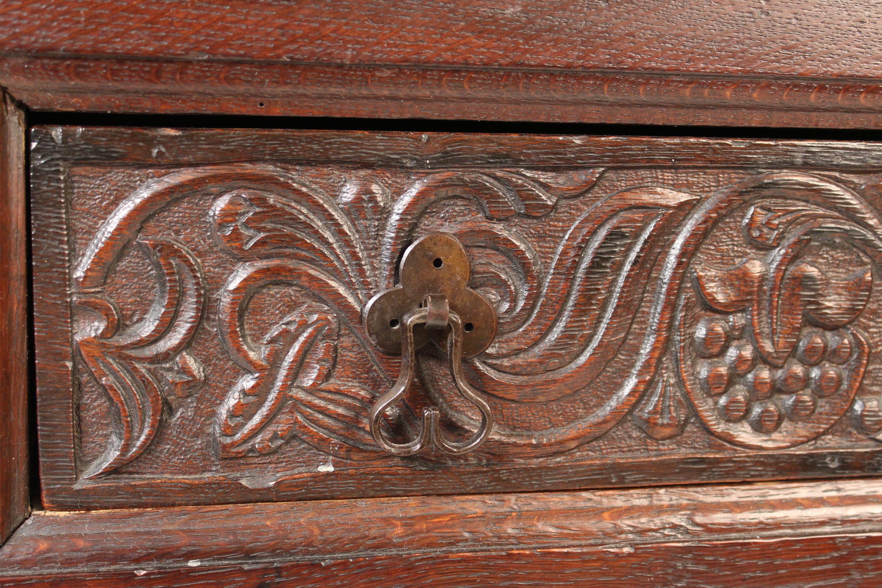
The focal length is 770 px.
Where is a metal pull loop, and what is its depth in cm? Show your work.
Pixel: (437, 322)
Opposite edges: (425, 448), (434, 233)
Span in the image = √((434 − 425)² + (448 − 233)²) = 215 px
Real span ≈ 7.8 cm
Distance from the camera = focal length × real span / span in the image = 770 × 7.8 / 215 = 27.9 cm
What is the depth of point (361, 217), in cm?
28.2
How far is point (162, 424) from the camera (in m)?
0.283
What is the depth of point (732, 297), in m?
0.299
